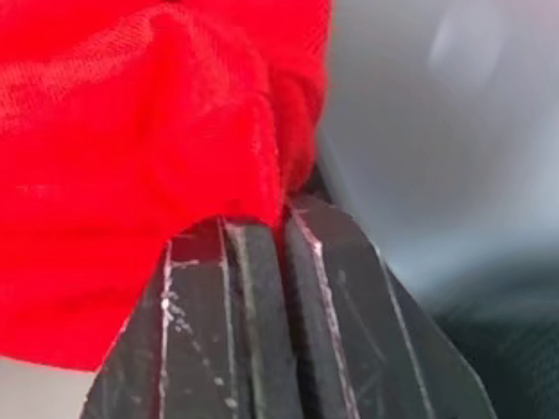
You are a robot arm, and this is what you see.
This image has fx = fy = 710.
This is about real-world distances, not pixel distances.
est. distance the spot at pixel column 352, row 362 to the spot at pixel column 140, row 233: 48 mm
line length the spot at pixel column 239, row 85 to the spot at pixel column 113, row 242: 31 mm
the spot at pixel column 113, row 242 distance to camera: 102 mm
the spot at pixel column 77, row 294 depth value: 101 mm
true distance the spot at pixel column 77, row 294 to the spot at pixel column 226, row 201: 29 mm
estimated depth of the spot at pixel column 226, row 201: 90 mm
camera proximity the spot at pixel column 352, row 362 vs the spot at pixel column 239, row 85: The spot at pixel column 352, row 362
